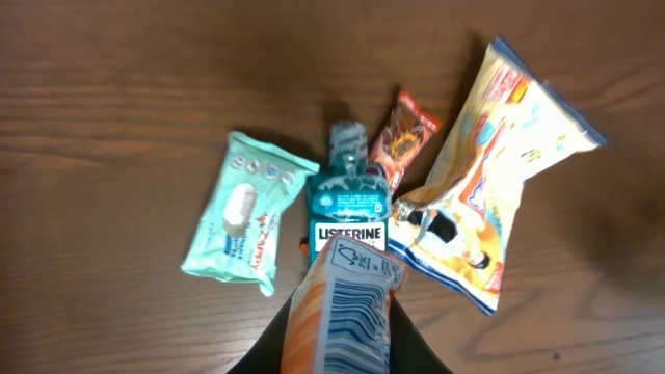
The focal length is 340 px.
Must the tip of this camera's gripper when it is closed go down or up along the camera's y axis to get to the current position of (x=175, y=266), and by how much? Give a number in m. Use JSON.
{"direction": "down", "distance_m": 0.034}

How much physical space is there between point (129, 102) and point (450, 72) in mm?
307

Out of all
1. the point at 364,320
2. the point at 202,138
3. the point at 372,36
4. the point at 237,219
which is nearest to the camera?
the point at 364,320

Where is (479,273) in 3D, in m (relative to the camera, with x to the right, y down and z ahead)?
(0.124, 0.074, 0.288)

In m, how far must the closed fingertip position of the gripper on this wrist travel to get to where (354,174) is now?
0.188

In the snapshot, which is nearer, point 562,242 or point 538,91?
point 538,91

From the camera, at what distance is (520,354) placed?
0.342m

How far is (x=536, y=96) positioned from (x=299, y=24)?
0.736 ft

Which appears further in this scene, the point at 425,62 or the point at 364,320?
the point at 425,62

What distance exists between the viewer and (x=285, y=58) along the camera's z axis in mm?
317

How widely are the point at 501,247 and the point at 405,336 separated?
0.259 metres

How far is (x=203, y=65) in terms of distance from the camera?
304mm

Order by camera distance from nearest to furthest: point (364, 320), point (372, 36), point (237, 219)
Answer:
point (364, 320) → point (237, 219) → point (372, 36)

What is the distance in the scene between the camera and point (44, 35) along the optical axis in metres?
0.282

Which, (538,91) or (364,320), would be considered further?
(538,91)

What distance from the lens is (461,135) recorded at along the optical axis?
30.0cm

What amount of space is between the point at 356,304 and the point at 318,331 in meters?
0.010

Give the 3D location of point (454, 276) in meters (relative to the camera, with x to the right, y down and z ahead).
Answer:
(0.106, 0.079, 0.297)

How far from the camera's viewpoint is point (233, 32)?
310mm

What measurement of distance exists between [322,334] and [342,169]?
0.220 metres

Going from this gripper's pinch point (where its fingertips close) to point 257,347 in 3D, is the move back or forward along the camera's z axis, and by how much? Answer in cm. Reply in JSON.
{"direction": "back", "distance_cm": 3.3}

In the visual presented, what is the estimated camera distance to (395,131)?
0.308 m

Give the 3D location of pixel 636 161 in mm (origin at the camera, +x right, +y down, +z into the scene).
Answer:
(347, -30, 384)

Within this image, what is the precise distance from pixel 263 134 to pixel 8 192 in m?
0.209

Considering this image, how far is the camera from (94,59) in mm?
288

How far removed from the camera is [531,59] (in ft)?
1.203

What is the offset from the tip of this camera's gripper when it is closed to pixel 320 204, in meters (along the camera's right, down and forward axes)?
(-0.010, -0.021, 0.176)
